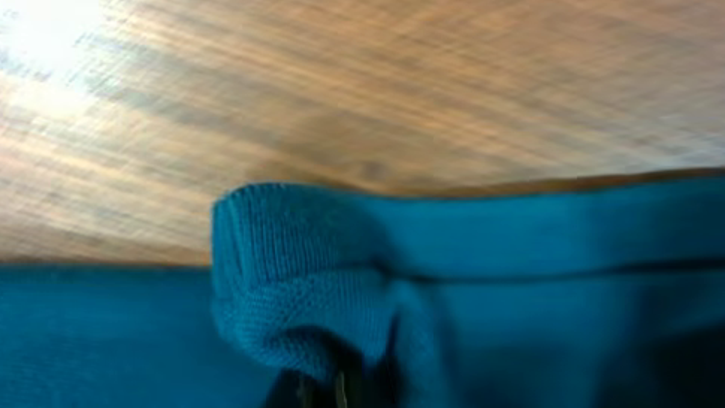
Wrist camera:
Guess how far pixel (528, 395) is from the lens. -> About 12.0 centimeters from the camera.
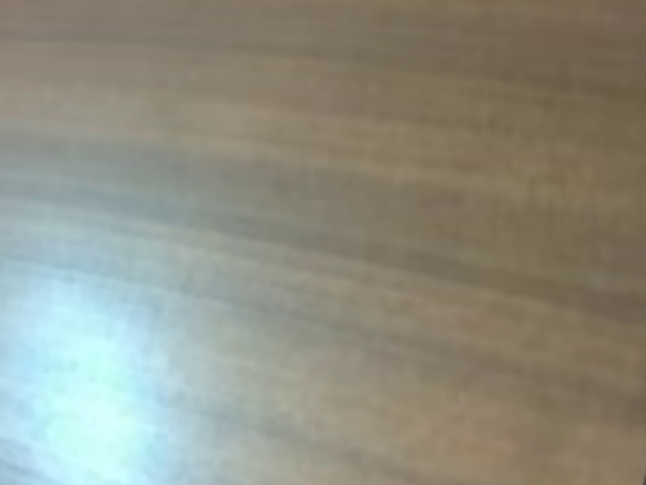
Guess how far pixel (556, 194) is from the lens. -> About 38.6 centimeters from the camera.
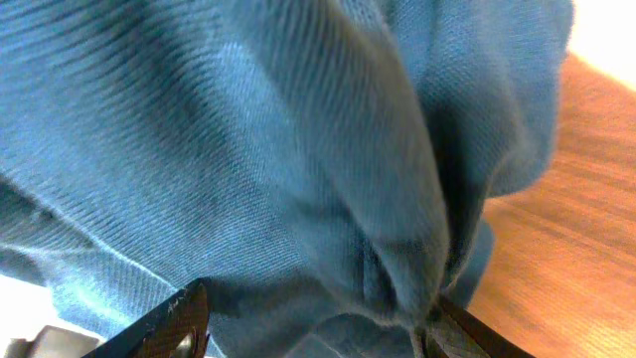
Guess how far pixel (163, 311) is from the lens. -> About 7.1 centimeters from the camera.
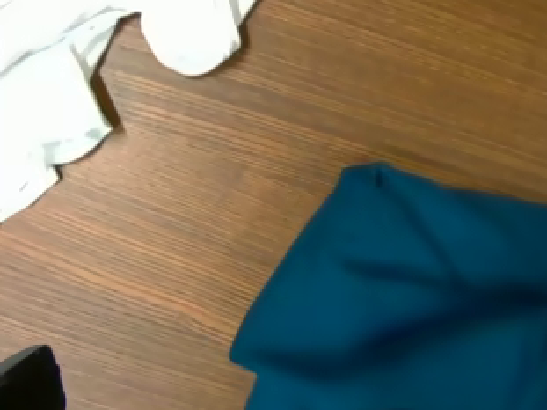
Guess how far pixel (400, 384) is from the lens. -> About 31.9 centimeters from the camera.
